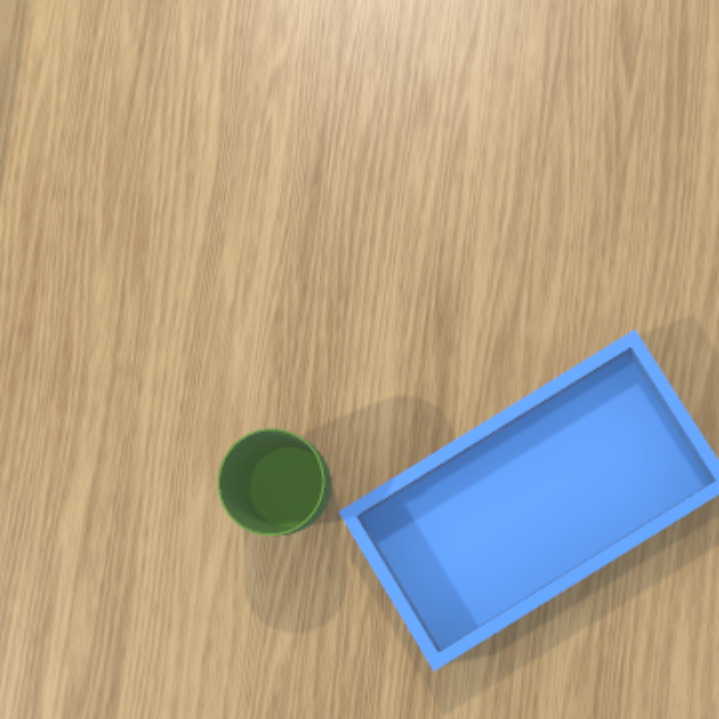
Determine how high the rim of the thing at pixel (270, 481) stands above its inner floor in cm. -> 6.1
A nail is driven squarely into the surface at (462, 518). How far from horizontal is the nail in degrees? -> 90
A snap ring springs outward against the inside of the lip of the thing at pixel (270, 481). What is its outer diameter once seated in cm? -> 5.1
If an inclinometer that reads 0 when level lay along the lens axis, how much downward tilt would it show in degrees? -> 81
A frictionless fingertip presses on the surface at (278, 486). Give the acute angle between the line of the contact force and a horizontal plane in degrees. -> 90
